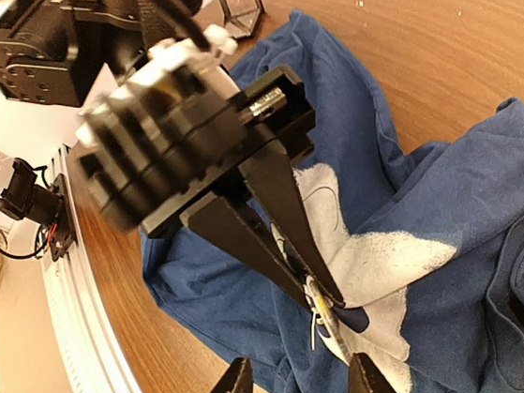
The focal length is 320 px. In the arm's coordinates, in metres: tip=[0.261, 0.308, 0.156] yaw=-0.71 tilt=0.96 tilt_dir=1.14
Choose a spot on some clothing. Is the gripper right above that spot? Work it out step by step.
Clothing: at (452, 244)
Spot straight below the gripper: (374, 358)
Offset right in the image ≈ 0.061 m
Offset up in the image ≈ 0.056 m
Image right, in the arm's axes = (cos(yaw), sin(yaw)) = (cos(-0.71), sin(-0.71)) = (0.758, -0.652)
Image up, in the arm's axes = (-sin(yaw), cos(yaw)) = (0.652, 0.758)
Move = offset right × image right + offset up × image up = 0.061 × (0.758, -0.652) + 0.056 × (0.652, 0.758) = (0.083, 0.003) m
Target = tip + move = (0.261, 0.308) + (0.083, 0.003) = (0.344, 0.311) m
Distance to move = √(0.083² + 0.003²) = 0.083 m
Lined up (within 0.02 m)? 0.083 ≥ 0.02, so no
